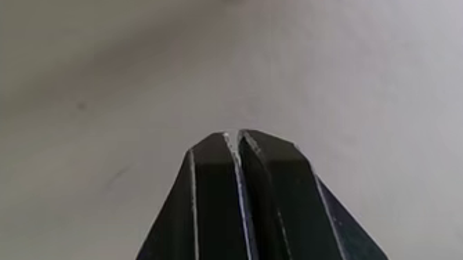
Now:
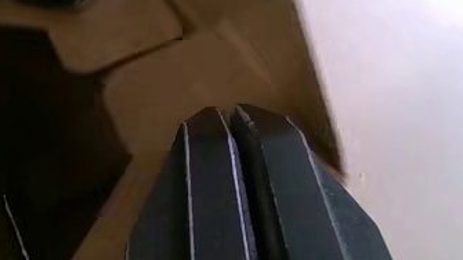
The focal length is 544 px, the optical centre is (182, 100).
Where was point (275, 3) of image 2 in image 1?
moved
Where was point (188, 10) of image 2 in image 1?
out of view
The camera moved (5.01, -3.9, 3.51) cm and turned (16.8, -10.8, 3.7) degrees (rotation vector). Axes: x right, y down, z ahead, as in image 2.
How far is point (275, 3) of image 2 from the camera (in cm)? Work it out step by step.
Same point in image 1: it moved, so can't triangulate
Estimated depth ≈ 10.8 cm
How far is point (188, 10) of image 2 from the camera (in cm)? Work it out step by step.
Same point in image 1: out of view, so can't triangulate
Estimated depth ≈ 13.5 cm
